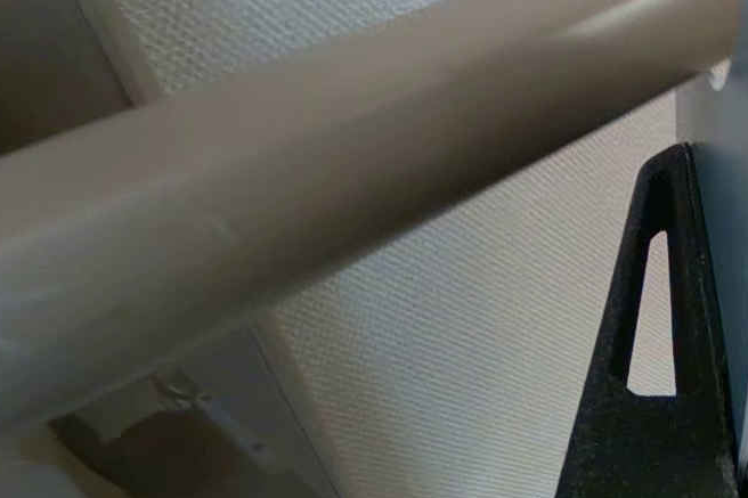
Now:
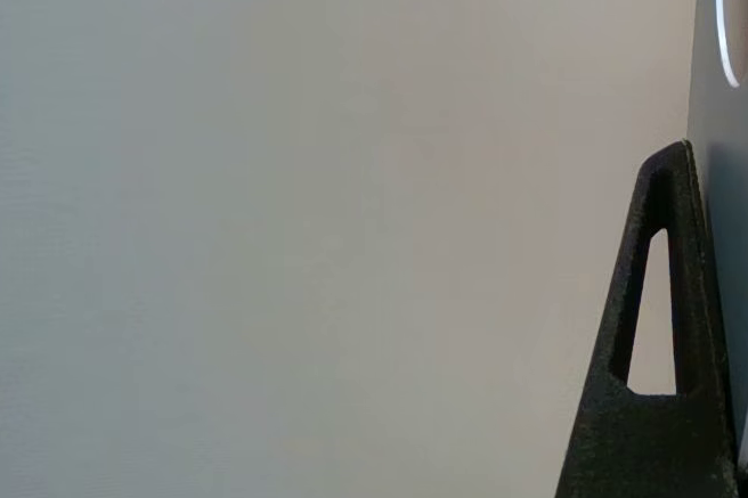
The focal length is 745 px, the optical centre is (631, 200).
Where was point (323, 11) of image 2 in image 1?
out of view
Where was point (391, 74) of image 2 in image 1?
out of view
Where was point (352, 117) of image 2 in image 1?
out of view
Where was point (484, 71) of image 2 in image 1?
out of view
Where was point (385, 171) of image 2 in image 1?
out of view
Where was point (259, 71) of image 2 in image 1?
out of view
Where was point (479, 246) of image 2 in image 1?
out of view
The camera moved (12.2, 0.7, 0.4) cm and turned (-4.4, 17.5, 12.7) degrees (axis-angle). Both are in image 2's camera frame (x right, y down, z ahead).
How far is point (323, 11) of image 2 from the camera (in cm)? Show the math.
In image 1: out of view, so can't triangulate
Estimated depth ~ 33.8 cm
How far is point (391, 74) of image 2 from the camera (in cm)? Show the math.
In image 1: out of view, so can't triangulate
Estimated depth ~ 38.7 cm
